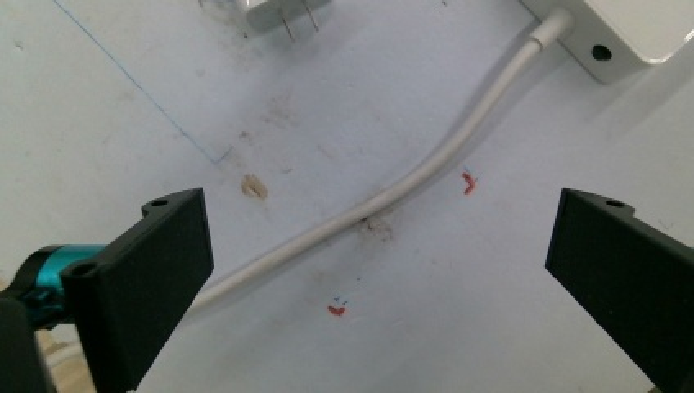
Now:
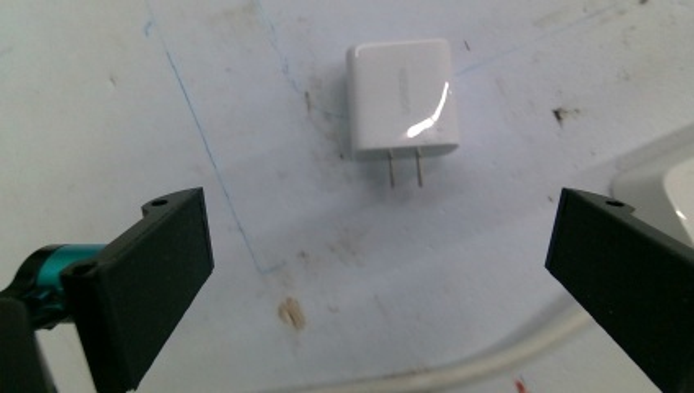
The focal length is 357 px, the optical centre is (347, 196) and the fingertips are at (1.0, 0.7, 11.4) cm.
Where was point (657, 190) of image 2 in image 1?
out of view
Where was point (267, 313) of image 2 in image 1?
[233, 194]
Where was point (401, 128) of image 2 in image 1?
out of view
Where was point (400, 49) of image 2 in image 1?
out of view
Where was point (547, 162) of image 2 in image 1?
out of view
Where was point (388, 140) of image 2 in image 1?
out of view
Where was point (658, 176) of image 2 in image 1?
out of view
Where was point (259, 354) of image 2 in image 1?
[239, 230]
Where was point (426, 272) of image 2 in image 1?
[354, 109]
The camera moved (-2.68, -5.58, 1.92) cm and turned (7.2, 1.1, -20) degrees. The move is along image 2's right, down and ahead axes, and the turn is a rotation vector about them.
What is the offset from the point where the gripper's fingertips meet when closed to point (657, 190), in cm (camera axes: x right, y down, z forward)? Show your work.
Same point in image 1: out of view, so can't triangulate
Estimated depth ~ 14.8 cm
Right of the camera ~ 13.0 cm
Down from the camera ~ -0.2 cm
From the fingertips = (right, down, depth) - fingertips = (13.0, -0.2, 14.8) - (1.0, 0.7, 11.4) = (12.0, -0.9, 3.4) cm
Is that point where the fingertips would close? no
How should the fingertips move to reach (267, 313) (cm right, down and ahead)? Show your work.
Same point in image 1: (233, 194)
Lens distortion: small
With the camera's turn undone = (233, 194) rotated by (-7.2, -1.1, 20) degrees = (225, 198)
Disparity in y = 198 - 313 = -115 px
Pixels from centre = 198 - 196 = 2 px
Depth = (focal length * move down - pixels from centre * move ahead) / disparity = (357 * (-5.58) - 2 * 1.92) / (-115) = (-1992.06 - 3.84) / (-115) = -1995.9 / (-115) = 17.4 cm
Right of the camera = (x - centre x) * depth / focal length = (267 - 347) * 17.4 / 357 = -3.9 cm
Down from the camera = (y - centre y) * depth / focal length = (313 - 196) * 17.4 / 357 = 5.7 cm
From the fingertips = (right, down, depth) - fingertips = (-3.9, 5.7, 17.4) - (1.0, 0.7, 11.4) = (-4.9, 5.0, 6.0) cm
Is that point where the fingertips would close? no
